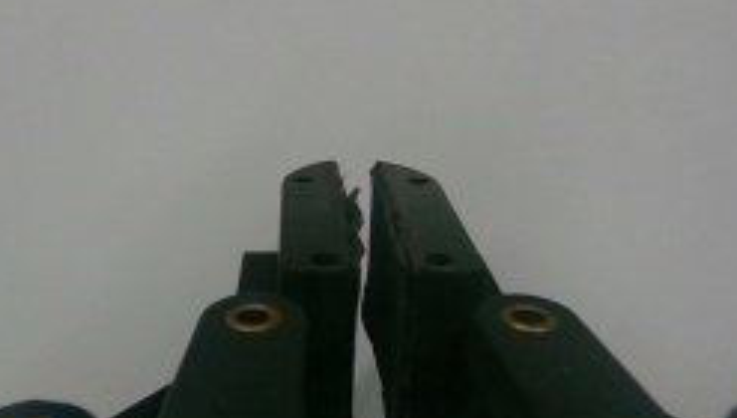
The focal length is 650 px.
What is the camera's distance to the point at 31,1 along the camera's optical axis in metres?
0.184

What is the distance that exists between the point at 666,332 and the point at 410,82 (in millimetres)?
80

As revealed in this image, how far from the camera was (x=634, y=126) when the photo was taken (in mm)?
151

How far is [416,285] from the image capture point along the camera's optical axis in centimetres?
8.0

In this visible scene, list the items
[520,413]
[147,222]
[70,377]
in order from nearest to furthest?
1. [520,413]
2. [70,377]
3. [147,222]

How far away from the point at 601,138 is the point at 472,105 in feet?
0.096

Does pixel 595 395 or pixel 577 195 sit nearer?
pixel 595 395

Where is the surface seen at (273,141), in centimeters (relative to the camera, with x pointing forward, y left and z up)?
(15.2, 2.3, 1.6)

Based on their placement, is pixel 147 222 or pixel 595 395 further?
pixel 147 222

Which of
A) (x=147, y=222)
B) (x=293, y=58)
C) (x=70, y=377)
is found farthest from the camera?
(x=293, y=58)

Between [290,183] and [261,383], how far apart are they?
51 mm

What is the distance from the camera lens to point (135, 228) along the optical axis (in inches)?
5.46

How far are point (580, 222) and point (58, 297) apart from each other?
0.109 meters

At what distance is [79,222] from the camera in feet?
0.459

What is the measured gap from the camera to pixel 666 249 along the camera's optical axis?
133 millimetres

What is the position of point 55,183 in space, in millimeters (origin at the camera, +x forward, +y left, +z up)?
(146, 73, 6)

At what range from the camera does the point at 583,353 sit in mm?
68

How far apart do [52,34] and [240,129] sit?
2.67 inches

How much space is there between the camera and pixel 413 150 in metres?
0.149

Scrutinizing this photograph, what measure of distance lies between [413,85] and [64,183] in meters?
0.086

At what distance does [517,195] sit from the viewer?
0.141 m

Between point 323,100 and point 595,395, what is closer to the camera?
point 595,395

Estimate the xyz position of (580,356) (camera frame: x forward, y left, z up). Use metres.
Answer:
(0.068, -0.022, -0.015)
